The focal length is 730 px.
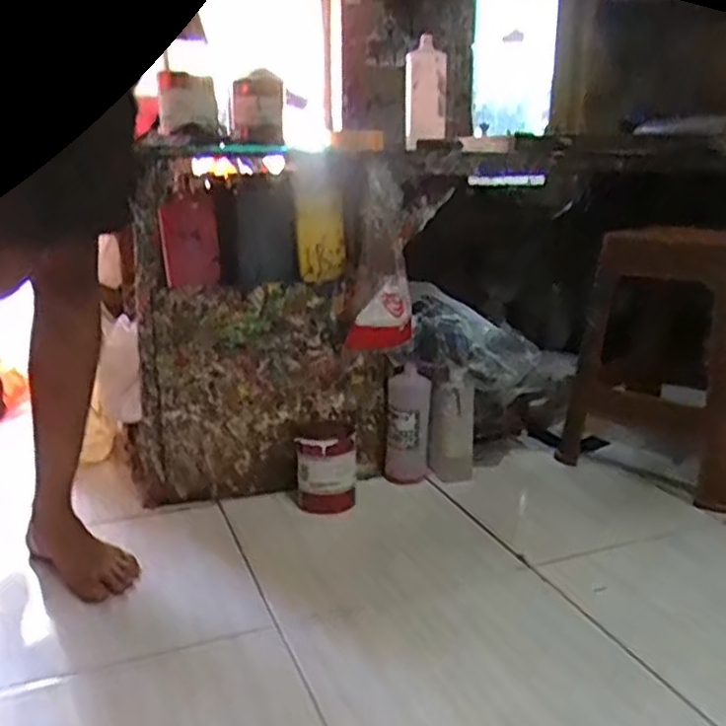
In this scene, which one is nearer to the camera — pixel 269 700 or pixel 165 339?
pixel 269 700

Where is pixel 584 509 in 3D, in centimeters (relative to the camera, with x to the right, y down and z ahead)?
(51.9, 34.3, 171.9)

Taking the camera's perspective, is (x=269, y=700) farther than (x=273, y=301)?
No

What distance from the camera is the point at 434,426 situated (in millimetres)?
1481

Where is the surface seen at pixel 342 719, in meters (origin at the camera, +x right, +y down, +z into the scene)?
(-0.023, 0.413, 0.849)

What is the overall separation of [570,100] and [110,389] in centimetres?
189.2

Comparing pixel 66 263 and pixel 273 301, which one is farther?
pixel 273 301

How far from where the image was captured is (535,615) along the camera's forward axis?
3.361 ft

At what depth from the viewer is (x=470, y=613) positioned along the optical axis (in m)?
1.04

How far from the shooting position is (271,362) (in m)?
1.38

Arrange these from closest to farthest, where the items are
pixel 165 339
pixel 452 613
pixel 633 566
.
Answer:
pixel 452 613 < pixel 633 566 < pixel 165 339

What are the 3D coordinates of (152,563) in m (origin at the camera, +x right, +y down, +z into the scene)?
(-0.341, 0.325, 1.187)

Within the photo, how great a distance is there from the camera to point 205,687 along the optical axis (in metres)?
0.90

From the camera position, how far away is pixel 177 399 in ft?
4.37

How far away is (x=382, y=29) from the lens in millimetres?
1960

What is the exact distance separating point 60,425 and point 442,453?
724 mm

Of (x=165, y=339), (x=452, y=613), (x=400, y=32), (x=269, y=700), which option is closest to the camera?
(x=269, y=700)

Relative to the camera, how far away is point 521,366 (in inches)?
59.57

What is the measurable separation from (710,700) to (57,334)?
3.454 feet

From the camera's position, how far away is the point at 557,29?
2.62 metres

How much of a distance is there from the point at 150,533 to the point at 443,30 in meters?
1.60

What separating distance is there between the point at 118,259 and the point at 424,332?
0.90m

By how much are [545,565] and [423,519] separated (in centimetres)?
25.9
